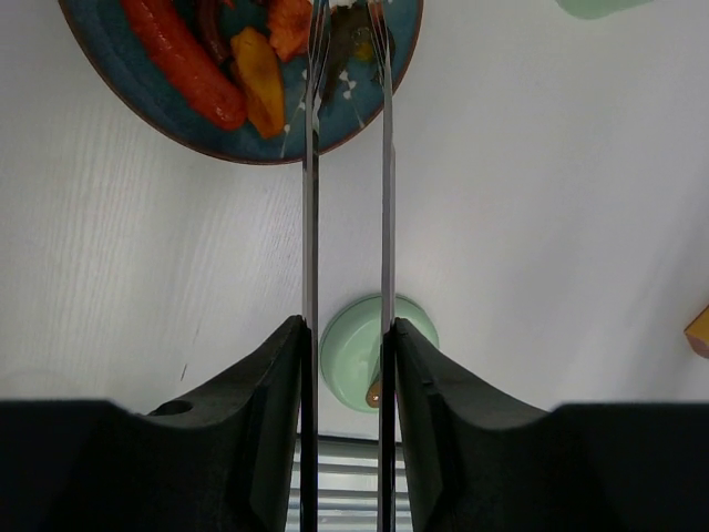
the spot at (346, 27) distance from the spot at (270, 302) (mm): 205
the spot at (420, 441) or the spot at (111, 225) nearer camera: spot at (420, 441)
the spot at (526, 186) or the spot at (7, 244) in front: spot at (7, 244)
